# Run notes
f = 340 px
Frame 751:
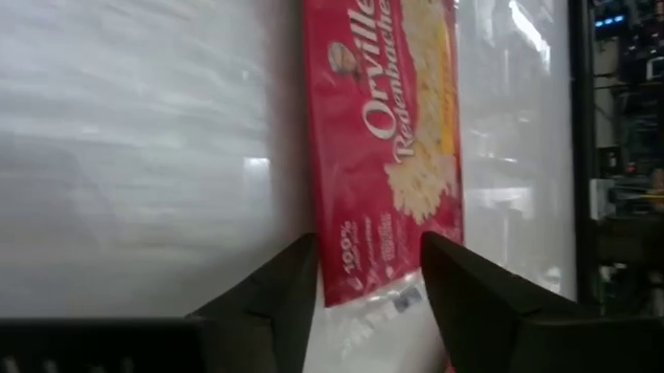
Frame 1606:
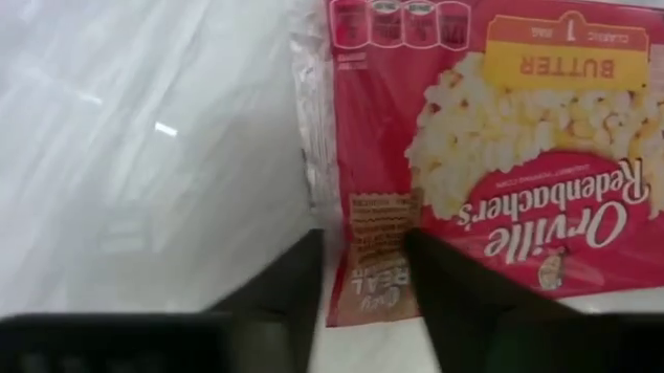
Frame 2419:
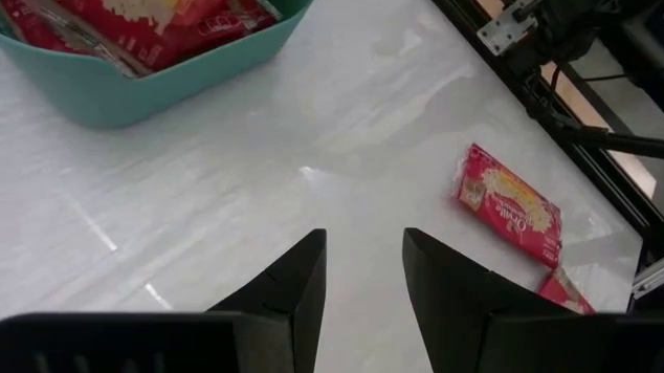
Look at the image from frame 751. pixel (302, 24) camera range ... 0.103 meters
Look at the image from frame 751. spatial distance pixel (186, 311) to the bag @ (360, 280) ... 0.054 meters
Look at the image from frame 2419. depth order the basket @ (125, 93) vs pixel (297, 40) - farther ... pixel (297, 40)
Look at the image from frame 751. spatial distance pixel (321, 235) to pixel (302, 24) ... 0.064 meters
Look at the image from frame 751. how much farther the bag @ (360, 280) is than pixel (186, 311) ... 0.033 meters
